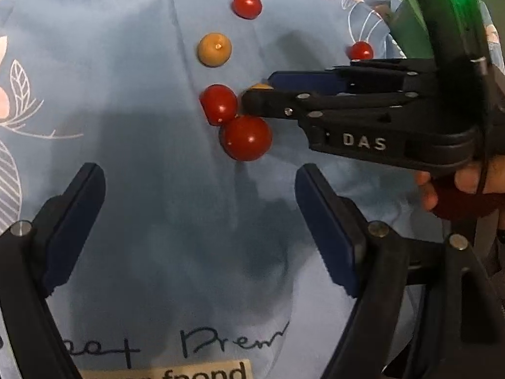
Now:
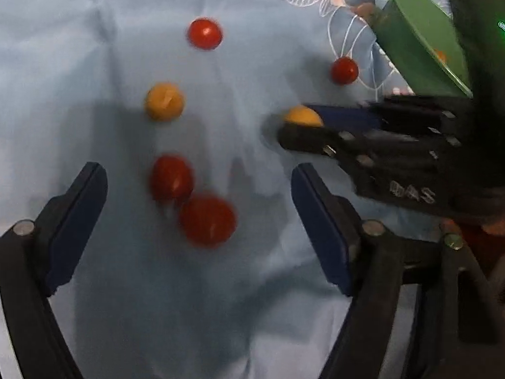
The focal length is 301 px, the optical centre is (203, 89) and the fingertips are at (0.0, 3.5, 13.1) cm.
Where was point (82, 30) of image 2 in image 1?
out of view
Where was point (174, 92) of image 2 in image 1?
[225, 41]
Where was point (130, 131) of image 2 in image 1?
[184, 66]
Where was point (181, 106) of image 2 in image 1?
[229, 52]
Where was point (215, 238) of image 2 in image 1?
[253, 149]
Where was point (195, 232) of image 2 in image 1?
[236, 143]
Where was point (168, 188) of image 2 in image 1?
[215, 110]
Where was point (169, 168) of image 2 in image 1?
[217, 95]
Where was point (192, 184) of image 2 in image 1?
[235, 111]
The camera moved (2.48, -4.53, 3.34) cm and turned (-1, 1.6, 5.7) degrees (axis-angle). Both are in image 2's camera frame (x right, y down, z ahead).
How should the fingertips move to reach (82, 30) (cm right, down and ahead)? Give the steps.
Match in image 1: out of view, so can't triangulate
Estimated depth: about 19.1 cm
Right of the camera: about -8.3 cm
Down from the camera: about -4.0 cm
Offset = (right, down, depth) - fingertips = (-8.3, -4.0, 19.1) - (0.0, 3.5, 13.1) = (-8.3, -7.5, 6.0) cm
If I closed now, would that point be between the fingertips? no
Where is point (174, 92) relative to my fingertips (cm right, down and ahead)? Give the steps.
Match in image 1: (225, 41)
Lens distortion: small
Without the rotation = (225, 41) rotated by (1, -1.6, -5.7) degrees = (211, 34)
Parallax in y = 34 - 92 = -58 px
Pixels from centre = 34 - 89 = -55 px
Depth = (focal length * move down - pixels from centre * move ahead) / parallax = (301 * (-4.53) - (-55) * 3.34) / (-58) = (-1363.53 - (-183.7)) / (-58) = -1179.83 / (-58) = 20.3 cm
Right of the camera = (x - centre x) * depth / focal length = (174 - 203) * 20.3 / 301 = -2.0 cm
Down from the camera = (y - centre y) * depth / focal length = (92 - 89) * 20.3 / 301 = 0.2 cm
Offset = (right, down, depth) - fingertips = (-2.0, 0.2, 20.3) - (0.0, 3.5, 13.1) = (-2.0, -3.3, 7.2) cm
If I closed now, would that point be between the fingertips? no
